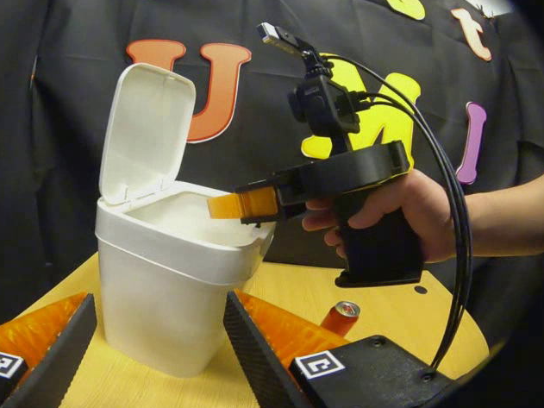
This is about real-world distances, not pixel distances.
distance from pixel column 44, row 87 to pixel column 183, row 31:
397mm
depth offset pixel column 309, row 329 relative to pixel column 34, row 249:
-444mm
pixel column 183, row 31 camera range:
535mm
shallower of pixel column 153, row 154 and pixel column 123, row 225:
pixel column 123, row 225
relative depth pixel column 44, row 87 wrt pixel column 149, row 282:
204mm
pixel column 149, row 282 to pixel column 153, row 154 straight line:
188mm
